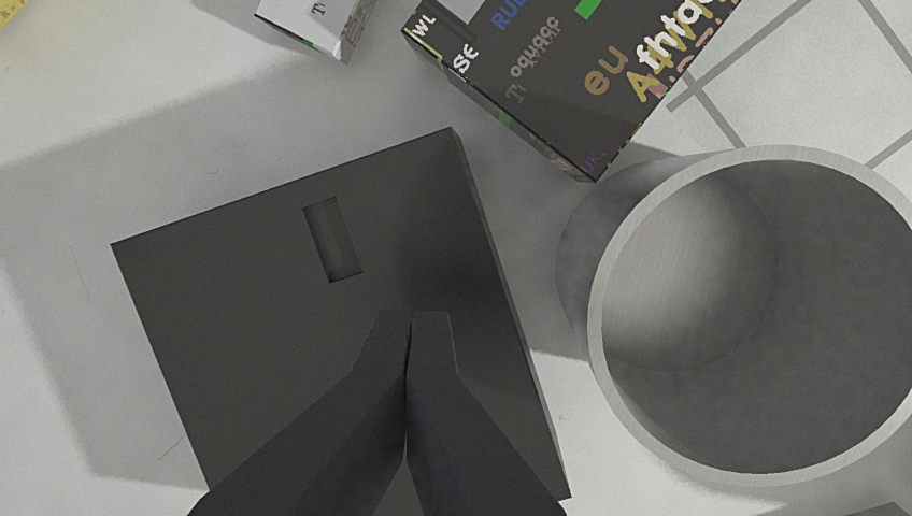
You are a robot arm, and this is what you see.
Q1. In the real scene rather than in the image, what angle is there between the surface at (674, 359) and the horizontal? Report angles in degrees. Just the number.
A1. 0

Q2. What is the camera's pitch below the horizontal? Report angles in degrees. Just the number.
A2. 81

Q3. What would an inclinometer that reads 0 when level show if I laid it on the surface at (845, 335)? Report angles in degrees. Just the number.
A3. 89

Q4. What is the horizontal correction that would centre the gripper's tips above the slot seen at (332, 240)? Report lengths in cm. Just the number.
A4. 3.4

